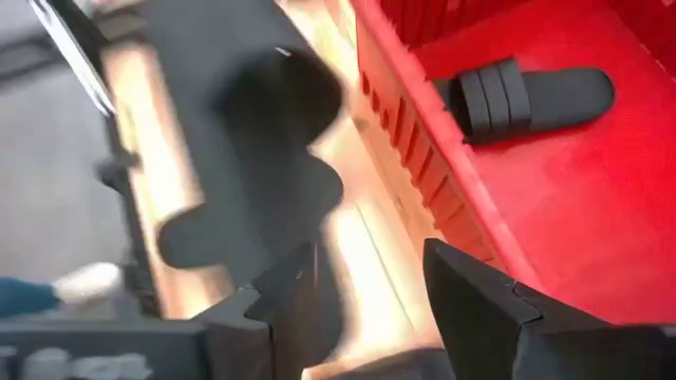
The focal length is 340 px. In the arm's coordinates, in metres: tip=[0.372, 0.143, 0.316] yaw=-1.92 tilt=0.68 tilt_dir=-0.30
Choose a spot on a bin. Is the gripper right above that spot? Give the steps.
Bin: at (552, 202)
Where the gripper would land: (357, 291)
Gap right in the picture ≈ 0.256 m
Gap up in the picture ≈ 0.112 m
Picture right, in the arm's axes = (cos(yaw), sin(yaw)) = (cos(-1.92), sin(-1.92)) = (-0.342, -0.940)
Picture up, in the arm's axes = (-sin(yaw), cos(yaw)) = (0.940, -0.342)
Move = gap right × picture right + gap up × picture up = 0.256 × (-0.342, -0.940) + 0.112 × (0.940, -0.342) = (0.018, -0.279) m
Target = tip + move = (0.372, 0.143) + (0.018, -0.279) = (0.390, -0.136) m
Length of the move = √(0.018² + (-0.279)²) = 0.280 m
Lined up (within 0.02 m)? 0.280 ≥ 0.02, so no
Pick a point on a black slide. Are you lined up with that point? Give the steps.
Black slide: at (505, 101)
Where the gripper would land: (357, 291)
Gap right in the picture ≈ 0.186 m
Gap up in the picture ≈ 0.225 m
Picture right, in the arm's axes = (cos(yaw), sin(yaw)) = (cos(-1.92), sin(-1.92)) = (-0.342, -0.940)
Picture up, in the arm's axes = (-sin(yaw), cos(yaw)) = (0.940, -0.342)
Move = gap right × picture right + gap up × picture up = 0.186 × (-0.342, -0.940) + 0.225 × (0.940, -0.342) = (0.148, -0.252) m
Target = tip + move = (0.372, 0.143) + (0.148, -0.252) = (0.520, -0.109) m
Length of the move = √(0.148² + (-0.252)²) = 0.292 m
Lined up (within 0.02 m)? 0.292 ≥ 0.02, so no
